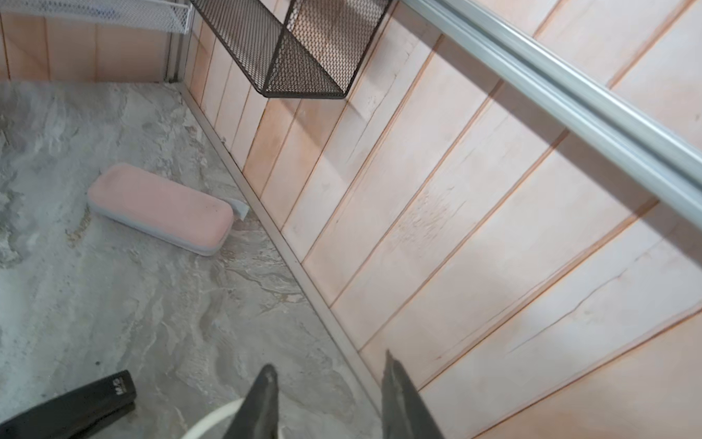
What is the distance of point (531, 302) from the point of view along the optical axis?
1.130ft

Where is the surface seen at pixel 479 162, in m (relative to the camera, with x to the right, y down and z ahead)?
(0.125, -0.054, 0.347)

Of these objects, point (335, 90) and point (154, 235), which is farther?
point (154, 235)

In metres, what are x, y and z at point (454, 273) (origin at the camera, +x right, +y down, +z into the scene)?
(0.110, 0.052, 0.391)

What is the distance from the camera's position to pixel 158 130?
579 millimetres

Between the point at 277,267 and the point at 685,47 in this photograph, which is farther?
the point at 277,267

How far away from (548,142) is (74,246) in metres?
0.51

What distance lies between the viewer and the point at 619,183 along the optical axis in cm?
28.0

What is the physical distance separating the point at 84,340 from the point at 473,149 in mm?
429

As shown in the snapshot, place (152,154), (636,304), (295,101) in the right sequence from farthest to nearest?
(152,154) → (295,101) → (636,304)

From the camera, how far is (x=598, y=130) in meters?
0.24

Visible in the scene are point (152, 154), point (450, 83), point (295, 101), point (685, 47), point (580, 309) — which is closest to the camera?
point (685, 47)

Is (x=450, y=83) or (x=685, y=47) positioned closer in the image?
(x=685, y=47)

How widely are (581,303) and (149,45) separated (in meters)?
0.77

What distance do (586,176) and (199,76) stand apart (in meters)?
0.66

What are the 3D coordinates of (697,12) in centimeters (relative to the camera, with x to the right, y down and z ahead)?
(22.7, -12.7, 22.9)

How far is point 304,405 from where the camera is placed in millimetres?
411

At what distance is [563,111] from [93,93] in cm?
68.7

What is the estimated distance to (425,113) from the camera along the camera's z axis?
37.4 centimetres

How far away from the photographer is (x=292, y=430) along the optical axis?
15.33 inches

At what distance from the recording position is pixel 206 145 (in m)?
0.60

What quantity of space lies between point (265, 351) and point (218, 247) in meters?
0.14

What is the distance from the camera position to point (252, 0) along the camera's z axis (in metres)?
0.44
